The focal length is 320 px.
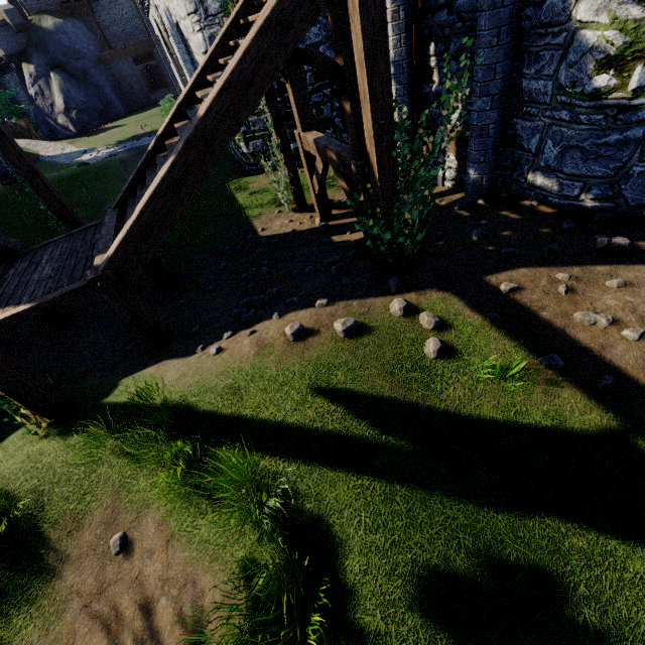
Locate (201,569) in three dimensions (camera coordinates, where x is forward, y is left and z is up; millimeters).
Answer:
(3359, 1265, -2577)

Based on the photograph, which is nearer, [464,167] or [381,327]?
[381,327]

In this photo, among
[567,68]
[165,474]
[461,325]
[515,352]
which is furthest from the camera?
[567,68]

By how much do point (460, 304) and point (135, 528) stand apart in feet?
17.2

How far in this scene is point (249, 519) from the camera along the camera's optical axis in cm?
345

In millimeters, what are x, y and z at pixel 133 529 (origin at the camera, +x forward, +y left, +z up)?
(3754, 2200, -2411)

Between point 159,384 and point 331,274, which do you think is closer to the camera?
point 159,384

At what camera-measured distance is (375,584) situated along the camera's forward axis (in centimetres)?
290

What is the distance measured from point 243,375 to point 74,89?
5085cm

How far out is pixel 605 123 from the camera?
5.14 meters

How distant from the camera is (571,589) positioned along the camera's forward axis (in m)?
2.93

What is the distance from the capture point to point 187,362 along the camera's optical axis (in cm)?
520

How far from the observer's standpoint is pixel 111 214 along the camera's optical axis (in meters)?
7.18

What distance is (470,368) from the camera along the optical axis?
430cm

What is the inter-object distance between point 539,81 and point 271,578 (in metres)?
8.24

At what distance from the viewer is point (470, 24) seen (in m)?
6.27

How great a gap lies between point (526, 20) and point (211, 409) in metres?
7.94

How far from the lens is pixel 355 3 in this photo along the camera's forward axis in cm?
352

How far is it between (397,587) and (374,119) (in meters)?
5.23

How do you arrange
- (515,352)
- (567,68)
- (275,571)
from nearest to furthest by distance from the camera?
(275,571) → (515,352) → (567,68)

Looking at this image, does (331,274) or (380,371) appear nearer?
(380,371)

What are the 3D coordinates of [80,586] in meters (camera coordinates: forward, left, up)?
(3.66, 2.75, -2.99)

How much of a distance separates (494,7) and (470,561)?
7833 mm
